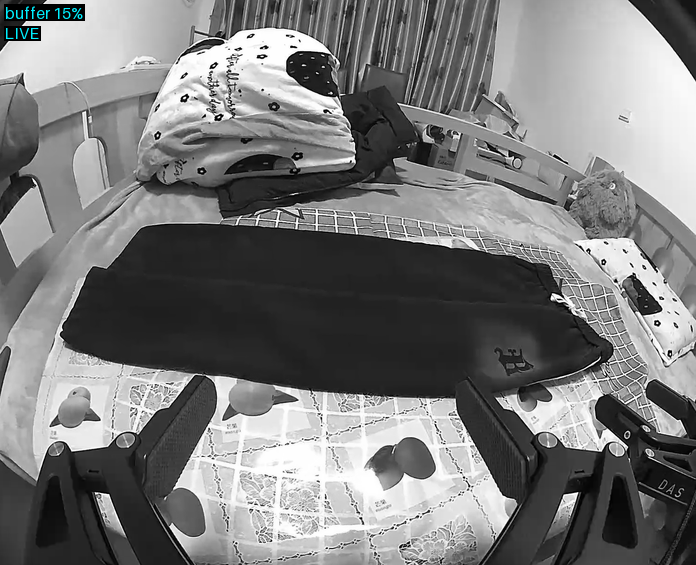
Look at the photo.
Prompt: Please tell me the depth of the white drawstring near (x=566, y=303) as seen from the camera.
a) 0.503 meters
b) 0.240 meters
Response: a

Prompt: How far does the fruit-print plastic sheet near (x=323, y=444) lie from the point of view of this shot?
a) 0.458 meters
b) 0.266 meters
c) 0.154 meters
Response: b

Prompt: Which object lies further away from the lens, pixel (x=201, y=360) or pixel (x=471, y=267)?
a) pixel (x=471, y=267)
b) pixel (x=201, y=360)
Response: a

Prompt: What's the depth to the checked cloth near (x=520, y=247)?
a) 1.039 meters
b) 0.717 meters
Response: b

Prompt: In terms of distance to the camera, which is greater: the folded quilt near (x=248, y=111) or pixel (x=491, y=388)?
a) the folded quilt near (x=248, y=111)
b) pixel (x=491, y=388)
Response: a

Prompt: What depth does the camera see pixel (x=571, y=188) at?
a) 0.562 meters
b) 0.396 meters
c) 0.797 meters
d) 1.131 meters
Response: d

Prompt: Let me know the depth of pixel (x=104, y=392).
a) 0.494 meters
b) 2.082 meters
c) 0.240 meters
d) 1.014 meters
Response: c

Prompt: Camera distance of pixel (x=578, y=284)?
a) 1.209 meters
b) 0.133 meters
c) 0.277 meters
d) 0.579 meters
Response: d

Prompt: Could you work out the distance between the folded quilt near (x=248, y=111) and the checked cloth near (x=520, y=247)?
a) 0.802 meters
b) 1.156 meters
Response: a

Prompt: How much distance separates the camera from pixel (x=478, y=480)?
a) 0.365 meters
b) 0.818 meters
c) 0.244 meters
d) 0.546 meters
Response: c

